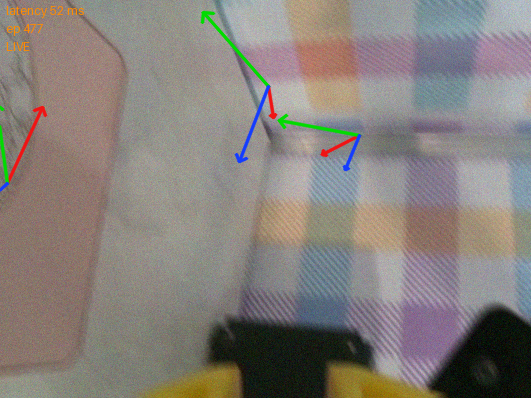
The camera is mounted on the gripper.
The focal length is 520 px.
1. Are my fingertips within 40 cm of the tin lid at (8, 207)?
Yes
